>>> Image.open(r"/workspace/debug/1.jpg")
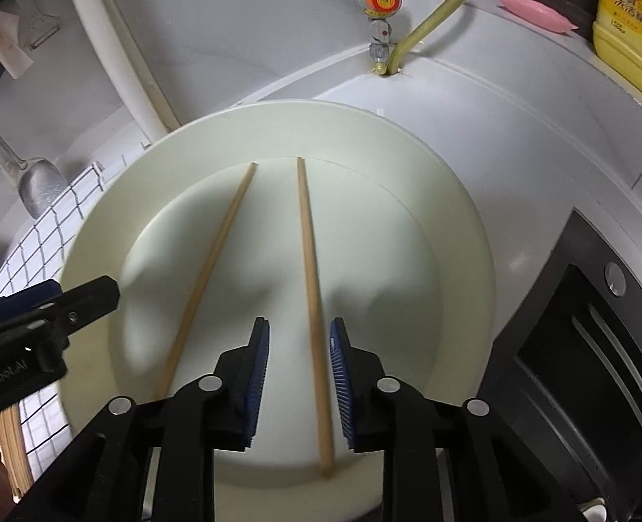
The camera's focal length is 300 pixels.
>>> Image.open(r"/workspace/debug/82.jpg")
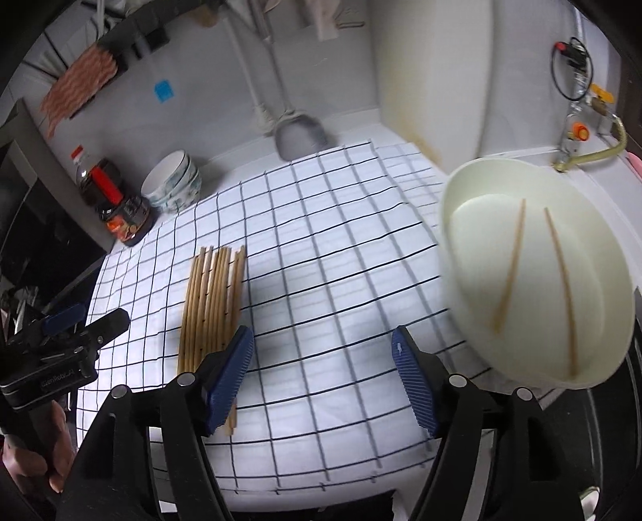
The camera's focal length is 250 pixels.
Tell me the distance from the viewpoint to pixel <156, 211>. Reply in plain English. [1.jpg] Roughly 24.4cm from the viewpoint.
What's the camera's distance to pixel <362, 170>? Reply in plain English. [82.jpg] The depth is 37.1cm.
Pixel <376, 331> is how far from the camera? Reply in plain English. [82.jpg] It's roughly 24.0cm from the lens.
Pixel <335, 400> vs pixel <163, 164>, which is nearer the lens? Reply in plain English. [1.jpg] Pixel <335, 400>, it seems.
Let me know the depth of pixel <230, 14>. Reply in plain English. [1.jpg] Maybe 20.7cm.
